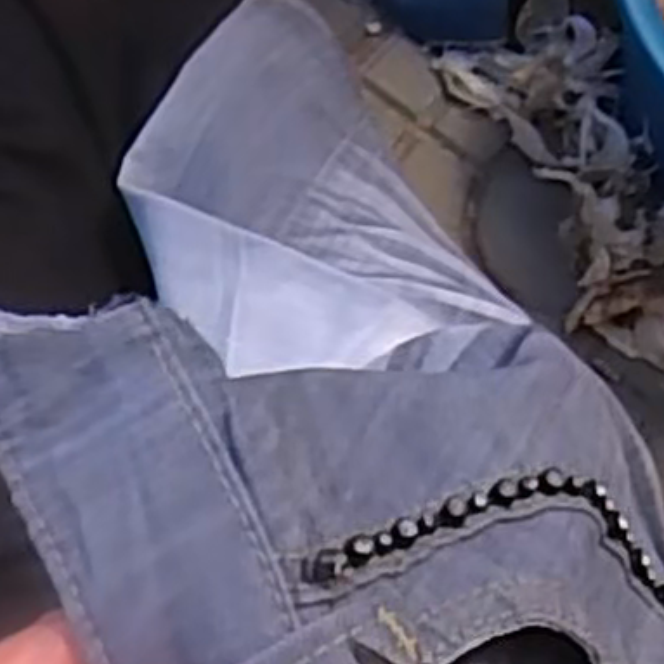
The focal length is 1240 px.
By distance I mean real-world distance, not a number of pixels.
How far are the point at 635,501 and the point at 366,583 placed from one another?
109 mm

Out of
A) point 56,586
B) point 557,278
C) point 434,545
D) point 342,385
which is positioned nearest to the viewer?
point 56,586

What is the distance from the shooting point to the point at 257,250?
1.458 ft

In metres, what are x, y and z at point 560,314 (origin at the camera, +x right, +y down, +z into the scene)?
(0.120, -0.009, 0.649)

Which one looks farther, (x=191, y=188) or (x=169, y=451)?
(x=191, y=188)

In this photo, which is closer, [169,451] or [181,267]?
[169,451]

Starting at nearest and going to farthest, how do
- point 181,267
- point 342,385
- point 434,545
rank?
point 434,545 < point 342,385 < point 181,267

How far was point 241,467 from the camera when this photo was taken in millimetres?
218

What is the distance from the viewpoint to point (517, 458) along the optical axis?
0.851 ft

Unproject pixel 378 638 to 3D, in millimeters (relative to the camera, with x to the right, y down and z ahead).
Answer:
(8, 53, 216)

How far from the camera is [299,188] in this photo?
1.584 feet

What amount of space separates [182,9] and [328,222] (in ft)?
0.540

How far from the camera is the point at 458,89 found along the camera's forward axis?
2.269 feet

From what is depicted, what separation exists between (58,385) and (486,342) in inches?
5.01

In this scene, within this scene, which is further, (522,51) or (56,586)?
(522,51)

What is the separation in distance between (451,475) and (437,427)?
0.042 ft

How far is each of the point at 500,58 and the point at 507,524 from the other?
488mm

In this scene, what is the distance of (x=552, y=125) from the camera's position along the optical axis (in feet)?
2.237

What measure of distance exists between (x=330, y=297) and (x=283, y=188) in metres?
0.067

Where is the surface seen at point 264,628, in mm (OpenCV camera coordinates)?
(-12, 51, 212)

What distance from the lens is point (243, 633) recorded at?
0.696ft

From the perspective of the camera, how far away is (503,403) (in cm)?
26.4

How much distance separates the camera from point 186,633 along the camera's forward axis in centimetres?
21.2
